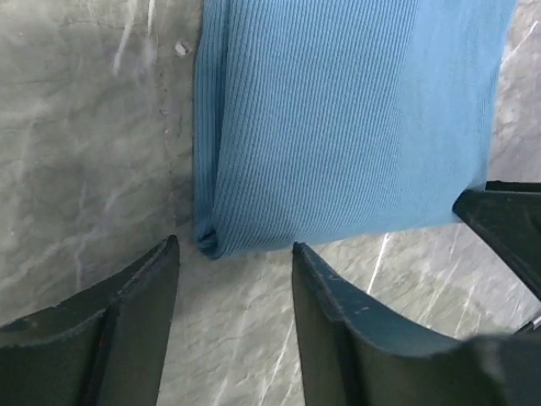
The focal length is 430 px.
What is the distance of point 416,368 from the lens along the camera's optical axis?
0.044 m

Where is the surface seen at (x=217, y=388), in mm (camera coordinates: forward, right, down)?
(185, -23, 80)

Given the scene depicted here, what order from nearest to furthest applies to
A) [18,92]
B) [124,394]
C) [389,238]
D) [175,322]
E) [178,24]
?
[124,394]
[18,92]
[178,24]
[175,322]
[389,238]

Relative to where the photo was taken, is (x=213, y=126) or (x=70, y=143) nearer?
(x=70, y=143)

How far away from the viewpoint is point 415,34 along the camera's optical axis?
0.569 ft

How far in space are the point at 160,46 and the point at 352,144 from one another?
8.0cm

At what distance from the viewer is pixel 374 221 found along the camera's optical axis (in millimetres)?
190

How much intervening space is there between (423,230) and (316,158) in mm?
123

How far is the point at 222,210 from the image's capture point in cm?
14.7

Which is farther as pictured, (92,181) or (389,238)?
(389,238)

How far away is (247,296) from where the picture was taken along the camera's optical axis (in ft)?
0.594

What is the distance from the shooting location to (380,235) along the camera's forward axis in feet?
0.750

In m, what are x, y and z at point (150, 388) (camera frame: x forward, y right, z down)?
(0.110, -0.031, 0.048)

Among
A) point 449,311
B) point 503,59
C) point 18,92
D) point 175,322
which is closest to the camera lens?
point 18,92

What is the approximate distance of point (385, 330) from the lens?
0.077 m

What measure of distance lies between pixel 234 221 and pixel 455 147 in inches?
5.09

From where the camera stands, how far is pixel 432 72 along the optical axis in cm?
19.1

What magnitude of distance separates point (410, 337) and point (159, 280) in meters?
0.069

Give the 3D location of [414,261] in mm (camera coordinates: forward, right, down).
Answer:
(257, 85, 35)

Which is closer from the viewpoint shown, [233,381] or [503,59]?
[233,381]

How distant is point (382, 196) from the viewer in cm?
18.6

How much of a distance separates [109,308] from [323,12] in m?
0.117

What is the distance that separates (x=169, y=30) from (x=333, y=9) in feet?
0.187
